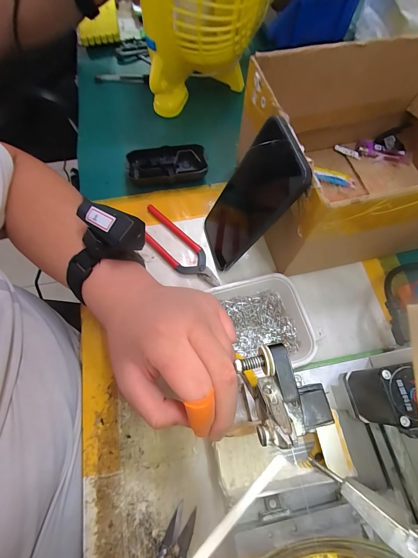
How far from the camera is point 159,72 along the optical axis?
381 mm

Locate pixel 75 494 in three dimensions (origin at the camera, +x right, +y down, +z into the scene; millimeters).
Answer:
(-133, 214, 275)

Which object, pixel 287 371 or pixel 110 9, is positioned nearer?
pixel 287 371

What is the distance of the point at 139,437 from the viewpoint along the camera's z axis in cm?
27.5

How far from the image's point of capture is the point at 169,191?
0.395 metres

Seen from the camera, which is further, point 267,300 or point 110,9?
point 110,9

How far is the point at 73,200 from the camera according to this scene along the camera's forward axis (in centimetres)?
31.5

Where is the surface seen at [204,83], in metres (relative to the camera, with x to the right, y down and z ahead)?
(-0.008, -0.343, 0.486)

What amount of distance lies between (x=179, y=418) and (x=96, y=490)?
0.146m

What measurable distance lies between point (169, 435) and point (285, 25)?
0.671 m

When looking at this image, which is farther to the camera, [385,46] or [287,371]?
[385,46]

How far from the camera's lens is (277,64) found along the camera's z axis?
0.280 metres

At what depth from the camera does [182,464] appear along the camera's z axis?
26.6 cm

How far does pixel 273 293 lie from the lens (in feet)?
1.088

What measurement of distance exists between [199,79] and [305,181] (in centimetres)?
38.5

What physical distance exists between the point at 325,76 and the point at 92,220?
0.964 feet

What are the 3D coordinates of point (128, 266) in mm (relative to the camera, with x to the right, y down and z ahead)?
(-78, -12, 269)

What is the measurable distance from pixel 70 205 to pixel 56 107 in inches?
22.65

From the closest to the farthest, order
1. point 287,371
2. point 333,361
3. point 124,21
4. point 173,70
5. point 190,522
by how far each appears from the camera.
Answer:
point 287,371 < point 190,522 < point 333,361 < point 173,70 < point 124,21

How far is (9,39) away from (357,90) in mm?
488

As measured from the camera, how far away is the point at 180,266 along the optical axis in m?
0.342

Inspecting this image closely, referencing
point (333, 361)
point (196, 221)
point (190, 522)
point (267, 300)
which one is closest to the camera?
point (190, 522)

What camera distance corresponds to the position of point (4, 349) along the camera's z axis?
0.248 metres
